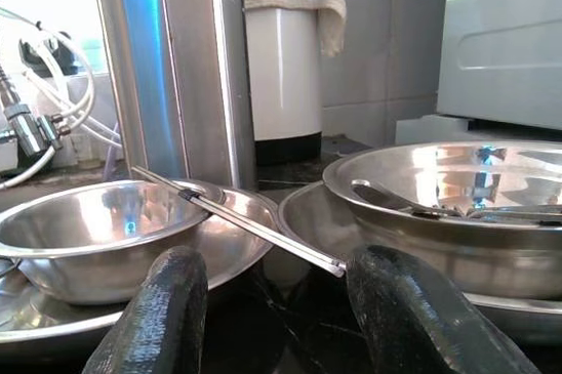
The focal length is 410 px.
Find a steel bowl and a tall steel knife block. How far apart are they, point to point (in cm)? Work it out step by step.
Steel bowl: pixel (82, 256), depth ≈ 17.4 cm
Tall steel knife block: pixel (175, 42), depth ≈ 29.8 cm
Difference in the image plane ≈ 15.1 cm
Depth difference = 29.8 − 17.4 = 12.4 cm
Distance = √(difference in the image plane² + depth difference²) = √(15.1² + 12.4²) = 19.5 cm
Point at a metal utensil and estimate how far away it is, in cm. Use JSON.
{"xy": [291, 246], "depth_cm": 16.8}
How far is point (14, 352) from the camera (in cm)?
14.9
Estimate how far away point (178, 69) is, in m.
0.305
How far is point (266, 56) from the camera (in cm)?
46.2
